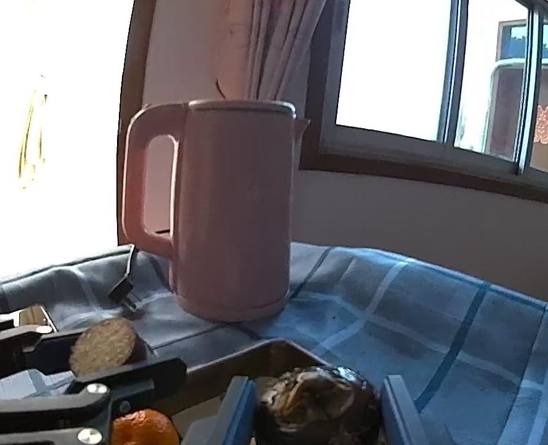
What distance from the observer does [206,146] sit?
36.8cm

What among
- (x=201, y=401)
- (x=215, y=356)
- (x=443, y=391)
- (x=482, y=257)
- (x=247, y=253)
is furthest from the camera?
(x=482, y=257)

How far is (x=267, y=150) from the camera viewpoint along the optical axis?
376mm

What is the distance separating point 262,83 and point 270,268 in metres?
0.72

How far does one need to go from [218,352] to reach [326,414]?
24.6 centimetres

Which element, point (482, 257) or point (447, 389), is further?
point (482, 257)

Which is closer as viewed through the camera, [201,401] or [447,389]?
[201,401]

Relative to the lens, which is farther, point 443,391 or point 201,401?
point 443,391

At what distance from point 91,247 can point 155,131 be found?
0.90 metres

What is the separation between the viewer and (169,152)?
1.07m

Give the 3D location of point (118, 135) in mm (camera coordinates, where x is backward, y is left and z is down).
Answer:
(-1028, 453, -267)

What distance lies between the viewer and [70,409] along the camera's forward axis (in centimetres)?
9.6

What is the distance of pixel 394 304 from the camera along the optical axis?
387mm

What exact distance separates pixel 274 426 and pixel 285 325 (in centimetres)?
29.1

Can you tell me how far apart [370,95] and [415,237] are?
0.56m

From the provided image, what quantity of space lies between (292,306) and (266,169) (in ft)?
0.53

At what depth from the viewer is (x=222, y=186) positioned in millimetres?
374

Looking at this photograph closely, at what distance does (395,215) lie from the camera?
52.18 inches

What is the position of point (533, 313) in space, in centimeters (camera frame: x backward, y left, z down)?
(-32.4, -27.4, 8.6)

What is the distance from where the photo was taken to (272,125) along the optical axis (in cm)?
37.2

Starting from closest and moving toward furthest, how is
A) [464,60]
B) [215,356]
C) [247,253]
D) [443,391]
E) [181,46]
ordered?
[443,391], [215,356], [247,253], [181,46], [464,60]

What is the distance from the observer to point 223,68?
100.2 cm

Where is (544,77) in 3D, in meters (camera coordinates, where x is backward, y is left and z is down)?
(-1.550, -1.392, -0.860)
